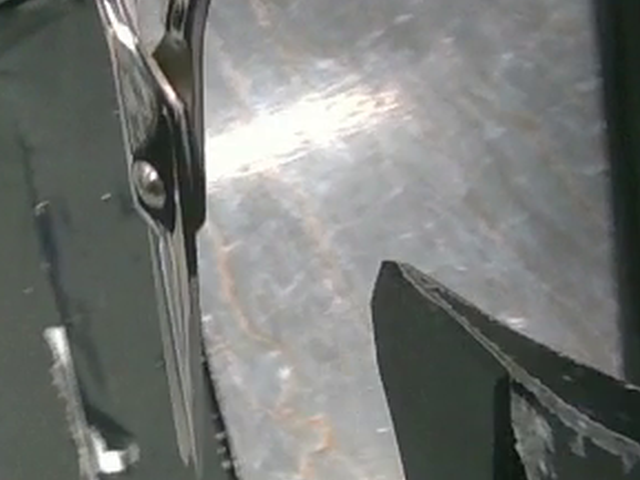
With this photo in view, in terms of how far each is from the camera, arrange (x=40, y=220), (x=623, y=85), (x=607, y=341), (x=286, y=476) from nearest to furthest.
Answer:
(x=623, y=85)
(x=607, y=341)
(x=286, y=476)
(x=40, y=220)

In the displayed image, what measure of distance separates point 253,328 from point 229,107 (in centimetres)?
9.6

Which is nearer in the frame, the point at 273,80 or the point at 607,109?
the point at 607,109

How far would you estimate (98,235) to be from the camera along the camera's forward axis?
384 millimetres

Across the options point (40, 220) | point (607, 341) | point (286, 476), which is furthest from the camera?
point (40, 220)

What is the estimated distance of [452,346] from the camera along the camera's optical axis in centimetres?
11.6

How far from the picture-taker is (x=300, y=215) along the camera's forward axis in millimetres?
366

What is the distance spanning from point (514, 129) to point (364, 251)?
75 mm

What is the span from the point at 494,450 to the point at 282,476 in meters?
0.273

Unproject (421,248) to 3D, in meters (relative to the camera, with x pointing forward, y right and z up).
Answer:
(0.355, 0.039, -0.003)

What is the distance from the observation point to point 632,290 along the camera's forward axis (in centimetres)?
30.8

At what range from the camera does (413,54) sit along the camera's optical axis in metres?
0.359

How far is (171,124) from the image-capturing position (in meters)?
0.109

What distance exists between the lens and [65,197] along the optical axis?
1.273 feet

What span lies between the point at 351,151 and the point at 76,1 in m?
0.151

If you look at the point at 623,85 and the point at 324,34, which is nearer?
the point at 623,85

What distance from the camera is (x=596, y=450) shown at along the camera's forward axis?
81 millimetres

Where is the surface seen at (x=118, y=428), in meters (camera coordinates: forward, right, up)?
(0.377, -0.088, -0.082)

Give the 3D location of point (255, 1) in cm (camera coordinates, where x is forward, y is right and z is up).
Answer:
(37.5, -2.8, 10.5)

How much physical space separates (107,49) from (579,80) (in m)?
0.207

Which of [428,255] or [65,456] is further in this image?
[65,456]

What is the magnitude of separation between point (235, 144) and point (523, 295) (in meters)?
0.131

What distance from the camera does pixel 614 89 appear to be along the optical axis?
311mm
